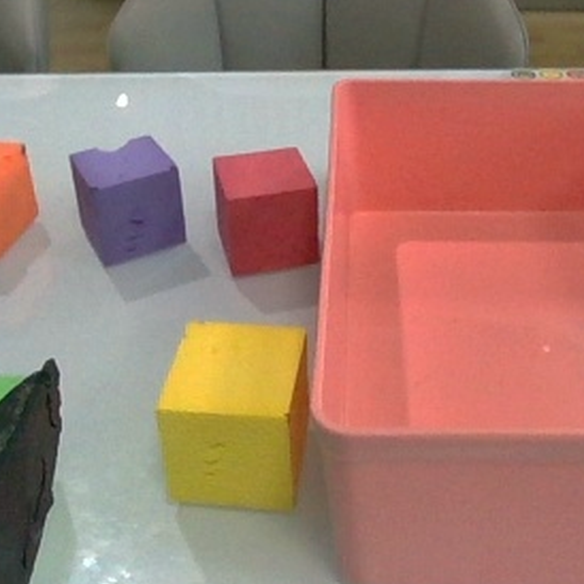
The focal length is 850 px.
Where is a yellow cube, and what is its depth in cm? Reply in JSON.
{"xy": [233, 399], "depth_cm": 37.8}
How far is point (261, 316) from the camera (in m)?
0.535
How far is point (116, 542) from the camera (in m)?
0.390
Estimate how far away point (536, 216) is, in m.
0.620
